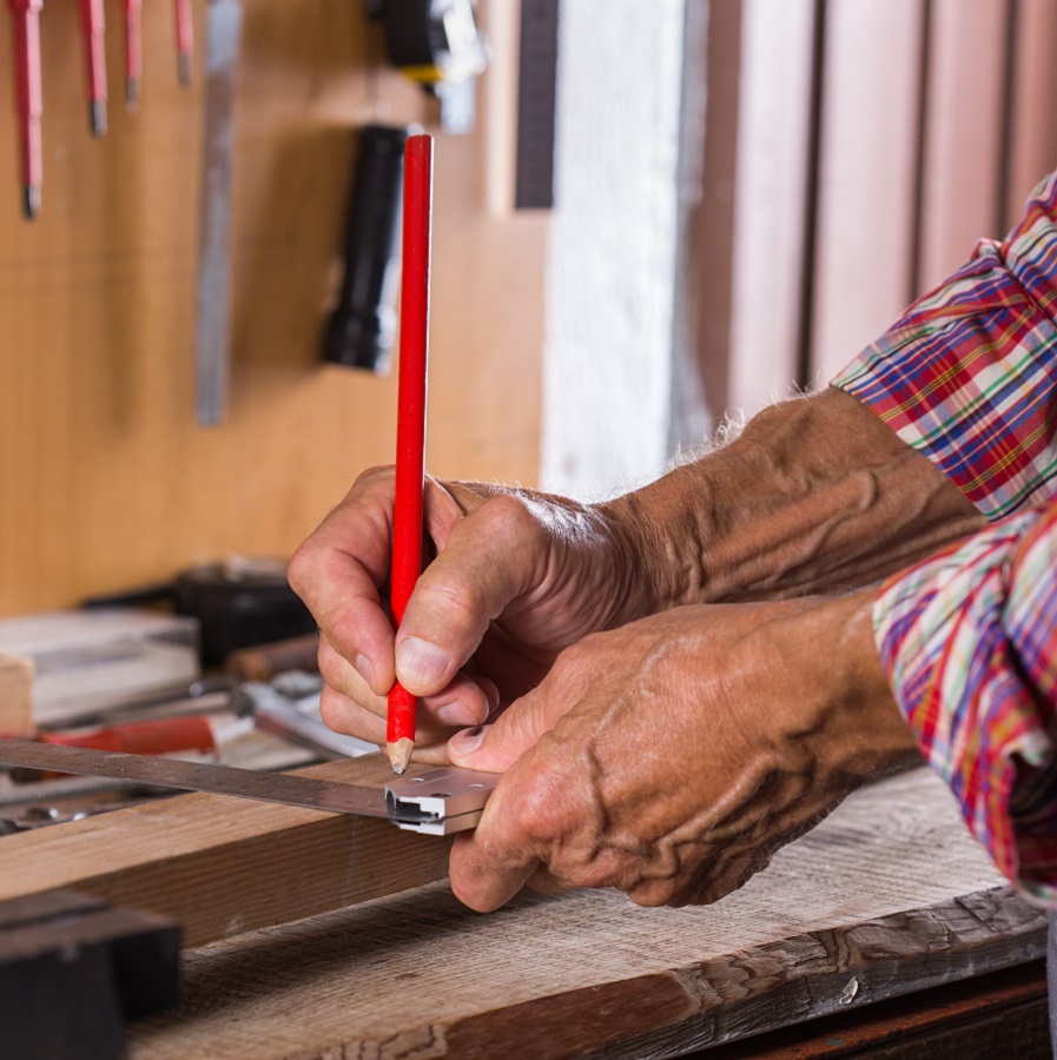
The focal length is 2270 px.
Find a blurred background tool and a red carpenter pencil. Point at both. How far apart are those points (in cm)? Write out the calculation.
Blurred background tool: at (370, 254), depth: about 106.4 cm
Red carpenter pencil: at (409, 423), depth: about 63.5 cm
Gap across the image: about 10.7 cm
Depth gap = 106.4 - 63.5 = 42.9 cm
Straight-line distance = sqrt(gap across the image^2 + depth gap^2) = sqrt(10.7^2 + 42.9^2) = 44.2 cm
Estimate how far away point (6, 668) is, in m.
0.815
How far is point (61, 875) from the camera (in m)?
0.555
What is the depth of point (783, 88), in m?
1.297
